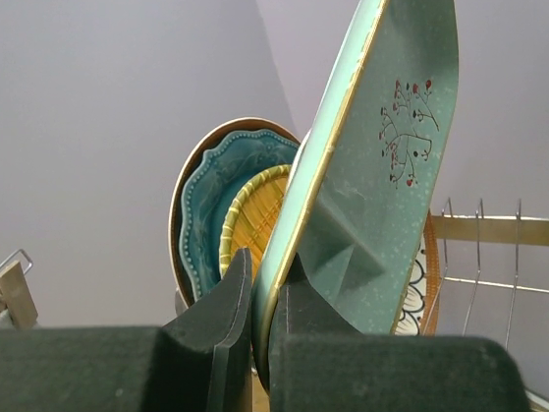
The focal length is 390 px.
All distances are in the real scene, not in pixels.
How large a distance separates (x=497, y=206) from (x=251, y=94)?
16.58 inches

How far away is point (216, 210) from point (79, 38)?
0.362 metres

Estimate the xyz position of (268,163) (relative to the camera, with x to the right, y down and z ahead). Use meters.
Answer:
(-0.005, -0.038, 0.345)

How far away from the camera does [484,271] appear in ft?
1.860

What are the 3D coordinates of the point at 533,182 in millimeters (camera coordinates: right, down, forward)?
(312, -28, 447)

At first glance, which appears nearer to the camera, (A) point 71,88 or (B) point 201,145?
(B) point 201,145

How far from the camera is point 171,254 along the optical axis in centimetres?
26.4

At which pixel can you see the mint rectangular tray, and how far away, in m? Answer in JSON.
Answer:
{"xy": [396, 156], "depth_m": 0.216}

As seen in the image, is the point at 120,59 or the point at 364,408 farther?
the point at 120,59

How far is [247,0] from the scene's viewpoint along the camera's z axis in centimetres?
62.3

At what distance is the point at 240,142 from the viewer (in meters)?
0.319

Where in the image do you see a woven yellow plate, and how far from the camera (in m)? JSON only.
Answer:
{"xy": [251, 216], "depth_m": 0.308}

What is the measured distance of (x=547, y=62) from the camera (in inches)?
14.88

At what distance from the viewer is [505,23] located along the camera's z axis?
388 millimetres

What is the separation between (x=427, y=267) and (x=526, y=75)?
0.241 m

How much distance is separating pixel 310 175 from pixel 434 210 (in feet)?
1.701

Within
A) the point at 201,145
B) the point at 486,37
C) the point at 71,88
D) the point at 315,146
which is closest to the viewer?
the point at 315,146

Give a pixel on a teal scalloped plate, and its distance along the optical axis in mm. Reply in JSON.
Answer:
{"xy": [205, 206], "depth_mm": 287}

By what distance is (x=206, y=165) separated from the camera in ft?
0.945

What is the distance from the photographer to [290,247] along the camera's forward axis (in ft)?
0.360
